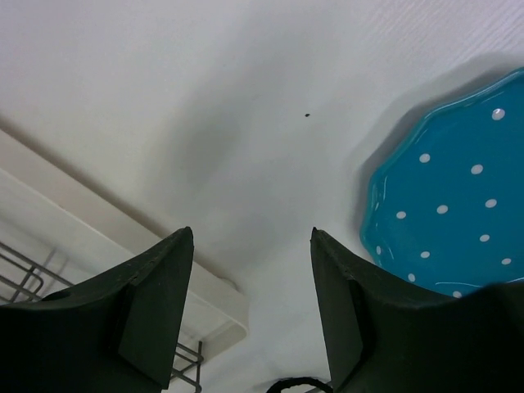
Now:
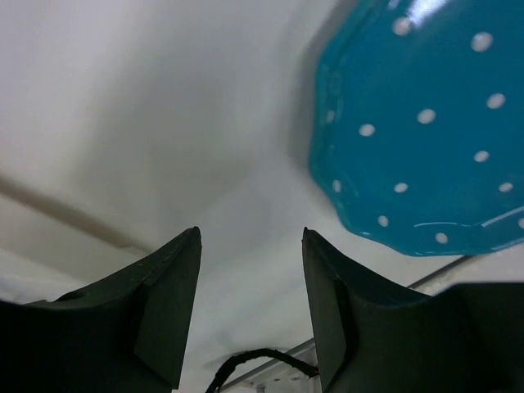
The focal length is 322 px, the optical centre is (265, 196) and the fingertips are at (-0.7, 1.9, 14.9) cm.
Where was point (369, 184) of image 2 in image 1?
[402, 250]
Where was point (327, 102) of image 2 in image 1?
[375, 198]
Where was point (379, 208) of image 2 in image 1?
[409, 268]
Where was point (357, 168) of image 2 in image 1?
[393, 238]
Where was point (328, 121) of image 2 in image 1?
[375, 209]
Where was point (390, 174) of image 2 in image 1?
[418, 244]
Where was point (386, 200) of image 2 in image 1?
[414, 262]
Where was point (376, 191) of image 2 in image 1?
[406, 255]
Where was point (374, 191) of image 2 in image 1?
[405, 255]
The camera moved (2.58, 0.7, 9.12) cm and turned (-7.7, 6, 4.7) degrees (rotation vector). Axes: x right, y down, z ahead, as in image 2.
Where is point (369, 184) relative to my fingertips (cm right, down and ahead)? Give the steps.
Same point in image 1: (402, 250)
Lens distortion: small
Without the rotation = (402, 250) rotated by (7.7, -6, -4.7) degrees = (364, 196)
Disparity in y = 196 - 184 = 12 px
Pixels from centre = 196 - 196 = 0 px
Depth = (focal length * move down - pixels from centre * move ahead) / disparity = (322 * 0.7 - 0 * 9.12) / 12 = (225.4 - 0) / 12 = 225.4 / 12 = 18.8 cm
Right of the camera = (x - centre x) * depth / focal length = (369 - 265) * 18.8 / 322 = 6.1 cm
Down from the camera = (y - centre y) * depth / focal length = (184 - 196) * 18.8 / 322 = -0.7 cm
Offset = (right, down, depth) - fingertips = (6.1, -0.7, 18.8) - (-0.7, 1.9, 14.9) = (6.8, -2.6, 3.9) cm
Between the fingers? no
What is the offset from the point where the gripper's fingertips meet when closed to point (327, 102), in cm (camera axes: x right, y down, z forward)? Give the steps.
Same point in image 1: (375, 198)
Lens distortion: small
Without the rotation = (375, 198) rotated by (7.7, -6, -4.7) degrees = (337, 148)
Disparity in y = 148 - 102 = 46 px
Pixels from centre = 148 - 196 = -48 px
Depth = (focal length * move down - pixels from centre * move ahead) / disparity = (322 * 0.7 - (-48) * 9.12) / 46 = (225.4 - (-437.76)) / 46 = 663.16 / 46 = 14.4 cm
Right of the camera = (x - centre x) * depth / focal length = (327 - 265) * 14.4 / 322 = 2.8 cm
Down from the camera = (y - centre y) * depth / focal length = (102 - 196) * 14.4 / 322 = -4.2 cm
Offset = (right, down, depth) - fingertips = (2.8, -4.2, 14.4) - (-0.7, 1.9, 14.9) = (3.5, -6.1, -0.5) cm
Between the fingers? no
